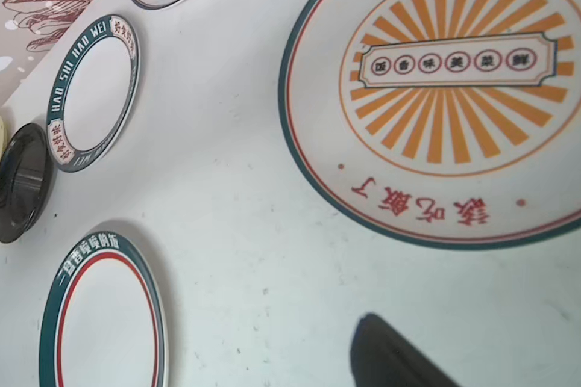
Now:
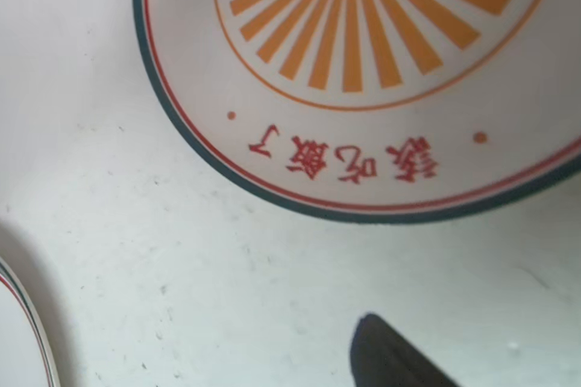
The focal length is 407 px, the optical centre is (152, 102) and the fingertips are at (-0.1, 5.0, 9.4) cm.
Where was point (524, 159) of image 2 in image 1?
[549, 217]
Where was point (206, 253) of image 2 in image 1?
[305, 267]
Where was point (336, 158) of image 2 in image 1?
[416, 205]
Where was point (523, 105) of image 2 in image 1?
[554, 186]
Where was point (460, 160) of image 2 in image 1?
[505, 215]
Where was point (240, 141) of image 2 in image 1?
[345, 184]
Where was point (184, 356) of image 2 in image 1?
[274, 345]
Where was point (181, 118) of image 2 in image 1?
[303, 162]
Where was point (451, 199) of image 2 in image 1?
[497, 237]
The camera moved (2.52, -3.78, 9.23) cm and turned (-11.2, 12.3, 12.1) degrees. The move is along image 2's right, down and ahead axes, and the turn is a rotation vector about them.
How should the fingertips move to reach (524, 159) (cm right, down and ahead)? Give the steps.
Same point in image 1: (549, 217)
Lens distortion: small
With the camera's turn undone = (549, 217) rotated by (11.2, -12.3, -12.1) degrees = (407, 62)
Shift in x = 407 - 524 = -117 px
Pixels from centre = 407 - 152 = 255 px
Depth = (focal length × move right - pixels from centre × move ahead) / shift = (407 × 2.52 - 255 × 9.23) / (-117) = (1025.64 - 2353.65) / (-117) = -1328.01 / (-117) = 11.4 cm
Right of the camera = (x - centre x) × depth / focal length = (524 - 152) × 11.4 / 407 = 10.4 cm
Down from the camera = (y - centre y) × depth / focal length = (159 - 102) × 11.4 / 407 = 1.6 cm
Offset = (right, down, depth) - fingertips = (10.4, 1.6, 11.4) - (-0.1, 5.0, 9.4) = (10.5, -3.4, 2.0) cm
Between the fingers? no
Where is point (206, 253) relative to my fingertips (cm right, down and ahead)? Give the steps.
Same point in image 1: (305, 267)
Lens distortion: small
With the camera's turn undone = (305, 267) rotated by (11.2, -12.3, -12.1) degrees = (226, 151)
Shift in y = 151 - 253 = -102 px
Pixels from centre = 151 - 102 = 49 px
Depth = (focal length × move down - pixels from centre × move ahead) / shift = (407 × (-3.78) - 49 × 9.23) / (-102) = (-1538.46 - 452.27) / (-102) = -1990.73 / (-102) = 19.5 cm
Right of the camera ≈ 2.6 cm
Down from the camera ≈ 6.8 cm
Offset = (right, down, depth) - fingertips = (2.6, 6.8, 19.5) - (-0.1, 5.0, 9.4) = (2.7, 1.8, 10.1) cm
Between the fingers? no
